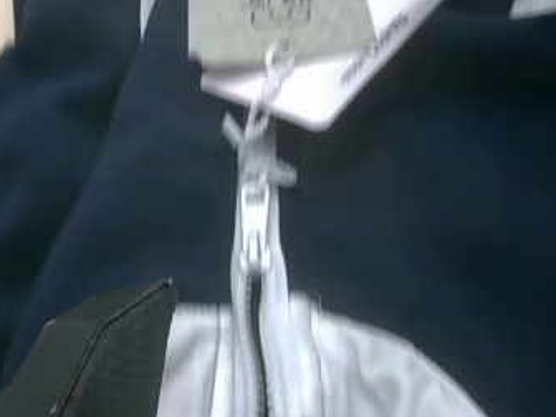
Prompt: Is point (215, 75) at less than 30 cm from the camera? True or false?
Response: true

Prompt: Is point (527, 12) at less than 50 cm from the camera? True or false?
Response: true

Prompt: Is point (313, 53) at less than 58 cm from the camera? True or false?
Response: true

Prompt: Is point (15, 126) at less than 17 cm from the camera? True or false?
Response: false

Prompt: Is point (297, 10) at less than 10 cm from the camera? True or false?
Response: false

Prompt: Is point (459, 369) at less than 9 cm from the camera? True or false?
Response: false

